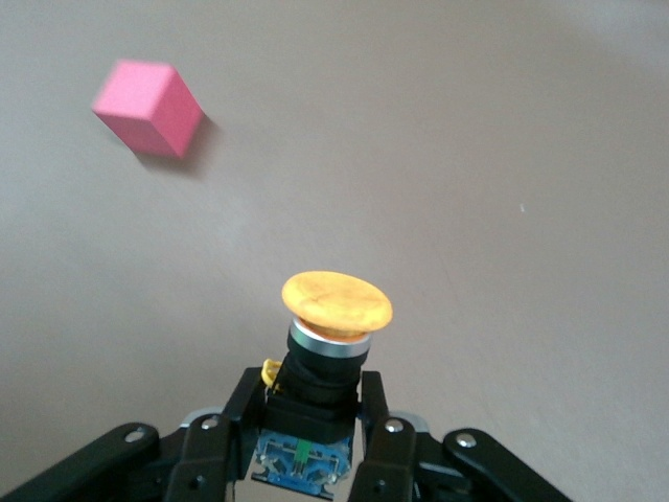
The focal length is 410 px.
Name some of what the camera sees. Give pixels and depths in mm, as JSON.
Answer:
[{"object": "button", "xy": [327, 346], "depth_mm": 127}]

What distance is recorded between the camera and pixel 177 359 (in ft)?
1.062

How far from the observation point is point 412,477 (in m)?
0.091

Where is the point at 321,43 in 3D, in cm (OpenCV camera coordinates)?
(-1.7, -22.5, 42.7)

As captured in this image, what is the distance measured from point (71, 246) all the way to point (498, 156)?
15.64 inches

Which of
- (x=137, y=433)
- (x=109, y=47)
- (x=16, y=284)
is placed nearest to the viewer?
(x=137, y=433)

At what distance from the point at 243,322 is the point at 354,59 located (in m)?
0.285

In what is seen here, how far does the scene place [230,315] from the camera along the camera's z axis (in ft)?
1.086

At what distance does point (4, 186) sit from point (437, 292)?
446 mm

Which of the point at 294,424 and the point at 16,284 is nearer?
the point at 294,424

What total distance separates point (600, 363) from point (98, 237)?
1.405ft

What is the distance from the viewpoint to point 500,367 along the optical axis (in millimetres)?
288

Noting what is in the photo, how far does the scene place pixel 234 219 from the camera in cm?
36.3

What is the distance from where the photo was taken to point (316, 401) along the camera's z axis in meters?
0.136

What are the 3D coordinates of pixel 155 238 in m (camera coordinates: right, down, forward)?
(-0.166, -0.015, 0.368)

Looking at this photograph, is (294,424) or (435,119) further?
(435,119)

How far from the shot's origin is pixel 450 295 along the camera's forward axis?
312mm

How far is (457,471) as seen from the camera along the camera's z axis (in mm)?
103
